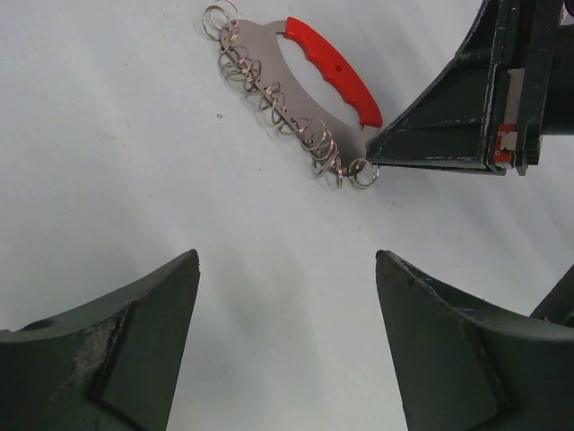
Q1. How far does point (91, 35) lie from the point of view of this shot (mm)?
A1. The depth is 224 mm.

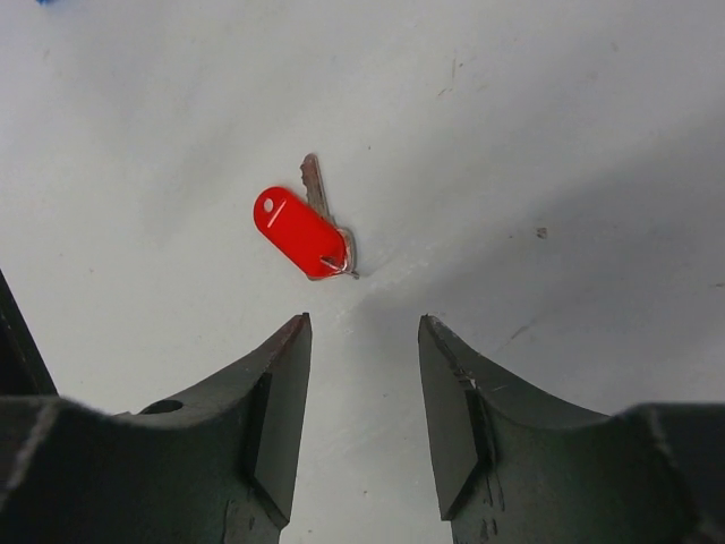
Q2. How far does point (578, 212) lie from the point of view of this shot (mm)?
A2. The depth is 157 mm.

